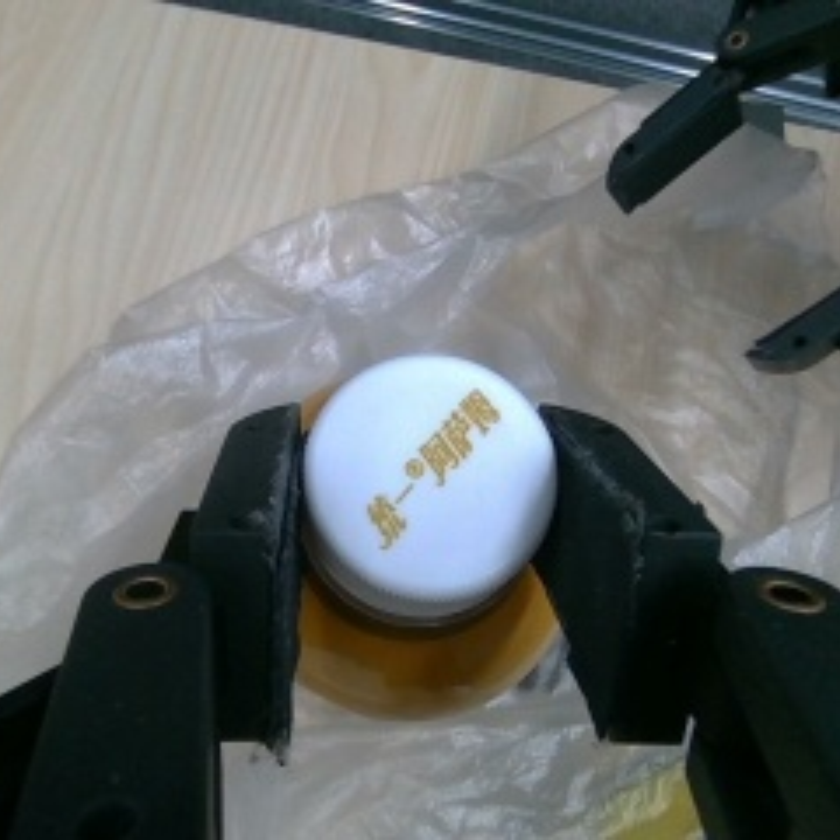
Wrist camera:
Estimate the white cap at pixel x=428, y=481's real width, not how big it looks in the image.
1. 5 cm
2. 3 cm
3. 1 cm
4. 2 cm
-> 2
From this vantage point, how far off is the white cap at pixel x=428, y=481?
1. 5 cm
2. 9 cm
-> 2
